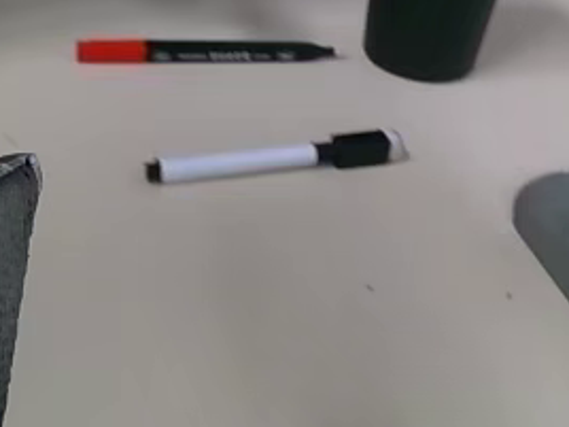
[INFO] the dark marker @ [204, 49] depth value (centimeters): 41.3
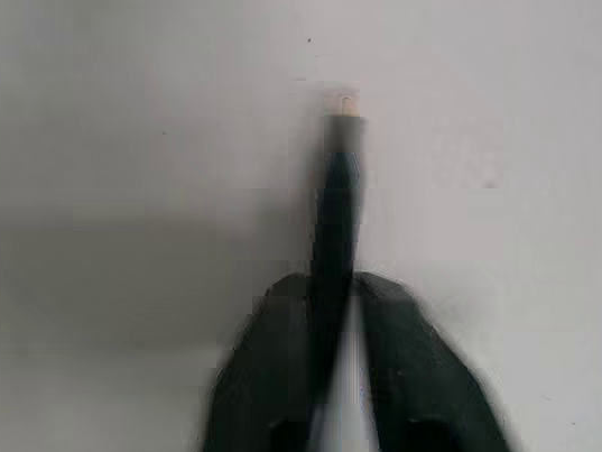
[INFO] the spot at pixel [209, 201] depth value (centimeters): 10.0
